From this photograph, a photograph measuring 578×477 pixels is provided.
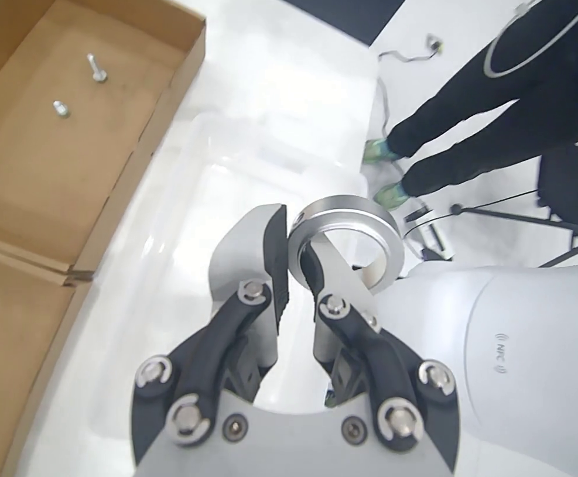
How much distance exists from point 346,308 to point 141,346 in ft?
0.98

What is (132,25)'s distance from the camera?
353 mm

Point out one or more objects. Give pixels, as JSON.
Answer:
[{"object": "silver metal ring", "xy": [346, 239]}]

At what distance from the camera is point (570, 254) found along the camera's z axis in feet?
3.88

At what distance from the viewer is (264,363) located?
3.93 inches

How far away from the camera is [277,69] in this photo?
0.42 m

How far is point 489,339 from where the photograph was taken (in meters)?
0.28

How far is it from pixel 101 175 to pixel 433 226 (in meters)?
1.34

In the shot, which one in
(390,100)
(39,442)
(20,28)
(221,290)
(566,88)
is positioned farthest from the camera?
(390,100)

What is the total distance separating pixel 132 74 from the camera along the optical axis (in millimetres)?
349

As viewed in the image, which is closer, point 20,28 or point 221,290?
point 221,290

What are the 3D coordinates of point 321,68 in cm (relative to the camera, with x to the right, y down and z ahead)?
(5.2, -27.7, 44.3)

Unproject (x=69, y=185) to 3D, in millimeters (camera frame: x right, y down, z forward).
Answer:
(-248, -60, 310)

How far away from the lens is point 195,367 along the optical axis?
0.07 metres

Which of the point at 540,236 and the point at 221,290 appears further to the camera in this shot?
the point at 540,236

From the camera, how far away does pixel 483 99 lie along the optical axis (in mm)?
785

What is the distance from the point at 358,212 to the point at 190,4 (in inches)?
18.19

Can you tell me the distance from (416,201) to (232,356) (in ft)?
4.72
